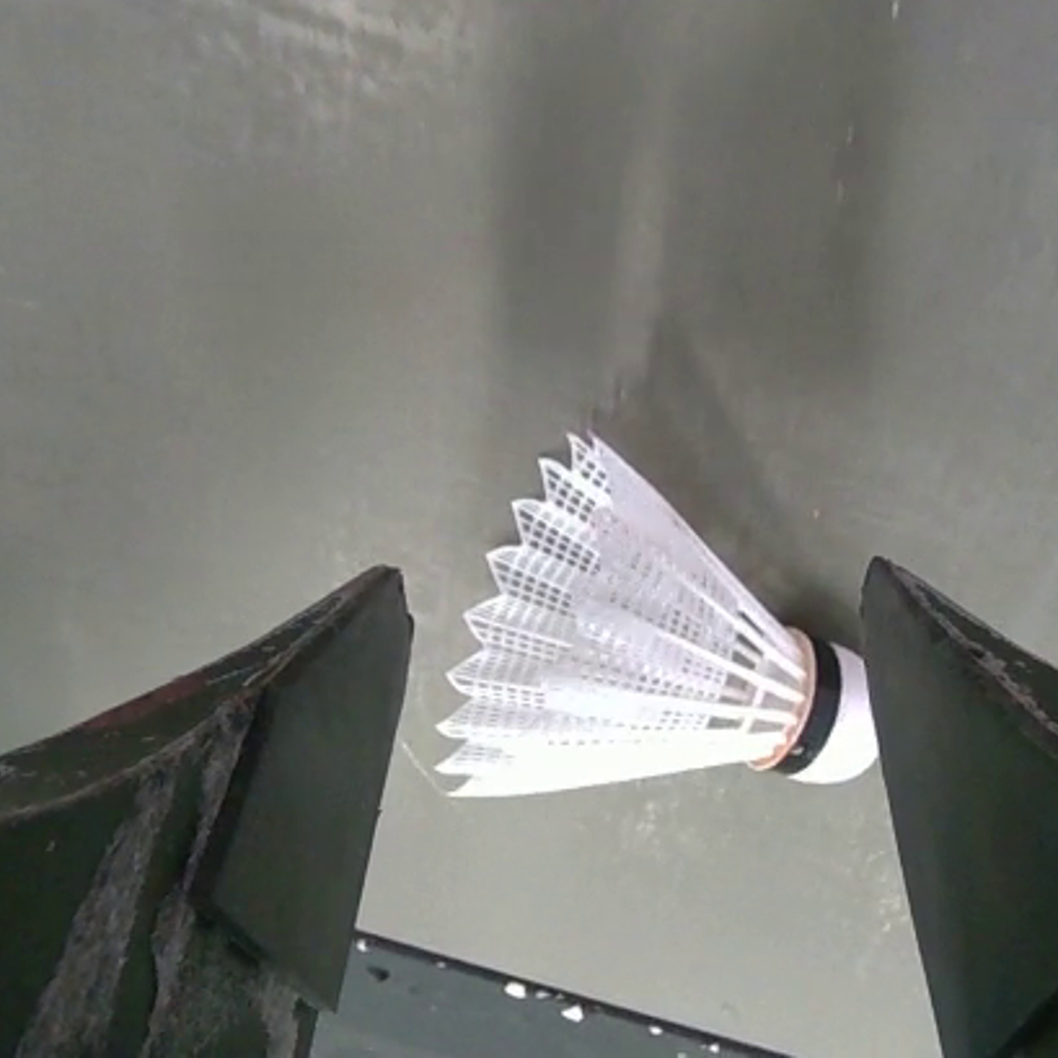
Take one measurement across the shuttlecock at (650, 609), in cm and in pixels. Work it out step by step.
Physical size ≈ 5.3 cm
Edges: (646, 482), (657, 774)
Size in the image = √((657 - 646)² + (774 - 482)²) = 292 px
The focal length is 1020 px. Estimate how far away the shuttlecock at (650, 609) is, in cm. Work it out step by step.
Distance from the camera = focal length · physical size / size in the image = 1020 · 5.3 / 292 = 18.5 cm
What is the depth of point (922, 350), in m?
0.171
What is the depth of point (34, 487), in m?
0.223
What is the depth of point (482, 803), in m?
0.244
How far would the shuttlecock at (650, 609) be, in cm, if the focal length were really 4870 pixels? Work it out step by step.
Distance from the camera = focal length · physical size / size in the image = 4870 · 5.3 / 292 = 88.4 cm
